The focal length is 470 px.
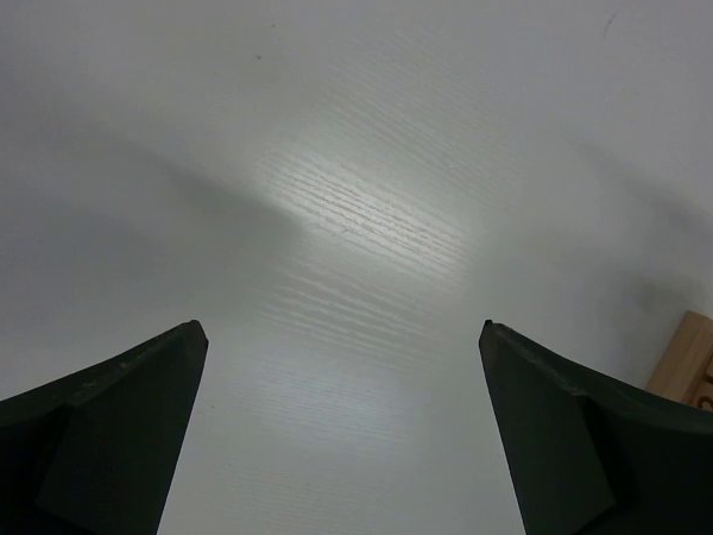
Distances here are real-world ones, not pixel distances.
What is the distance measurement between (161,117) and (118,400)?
6.03 inches

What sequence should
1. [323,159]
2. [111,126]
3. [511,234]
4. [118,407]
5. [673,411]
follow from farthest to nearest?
[511,234] → [323,159] → [111,126] → [118,407] → [673,411]

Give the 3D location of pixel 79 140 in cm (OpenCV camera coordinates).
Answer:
(-12.0, -5.5, 20.2)

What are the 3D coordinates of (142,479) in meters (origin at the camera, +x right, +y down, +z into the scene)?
(-0.049, 0.049, 0.106)

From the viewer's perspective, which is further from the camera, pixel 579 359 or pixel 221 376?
pixel 579 359

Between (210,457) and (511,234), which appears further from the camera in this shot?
(511,234)

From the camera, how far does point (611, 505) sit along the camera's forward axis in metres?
0.070

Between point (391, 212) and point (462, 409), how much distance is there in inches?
5.86

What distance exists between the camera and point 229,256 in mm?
236

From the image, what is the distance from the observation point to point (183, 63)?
0.208 meters

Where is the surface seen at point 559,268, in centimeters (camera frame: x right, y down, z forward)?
(13.7, 0.0, 31.3)

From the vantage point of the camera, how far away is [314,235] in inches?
9.77

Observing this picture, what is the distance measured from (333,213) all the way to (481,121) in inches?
3.98

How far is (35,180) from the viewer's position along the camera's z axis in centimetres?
20.0

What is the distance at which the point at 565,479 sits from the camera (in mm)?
86

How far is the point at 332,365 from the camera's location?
0.272 metres

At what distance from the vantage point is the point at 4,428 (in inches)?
2.63

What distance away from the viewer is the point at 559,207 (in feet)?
0.983

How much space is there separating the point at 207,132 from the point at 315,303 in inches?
4.07

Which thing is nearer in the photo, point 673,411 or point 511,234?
point 673,411

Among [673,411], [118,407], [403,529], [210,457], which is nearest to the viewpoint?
[673,411]

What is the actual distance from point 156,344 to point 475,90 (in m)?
0.217
